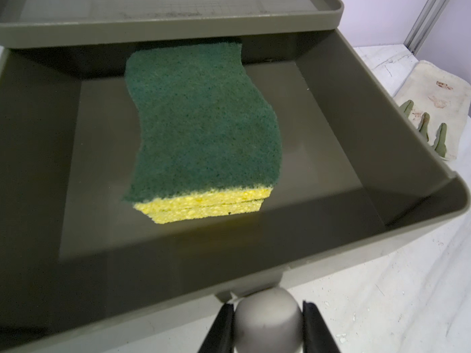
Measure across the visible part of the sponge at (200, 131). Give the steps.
True size ≈ 6.4 cm
Edge pixels: (141, 137), (278, 124)
Apparent size = √((278 − 141)² + (137 − 124)²) = 138 px
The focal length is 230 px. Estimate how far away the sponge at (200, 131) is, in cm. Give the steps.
Distance = focal length × true size ÷ apparent size = 230 × 6.4 ÷ 138 = 10.7 cm
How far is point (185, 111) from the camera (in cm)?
11.3
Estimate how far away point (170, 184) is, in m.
0.096
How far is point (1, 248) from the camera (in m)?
0.092
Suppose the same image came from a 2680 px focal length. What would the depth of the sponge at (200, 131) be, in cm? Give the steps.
Distance = focal length × true size ÷ apparent size = 2680 × 6.4 ÷ 138 = 124.3 cm
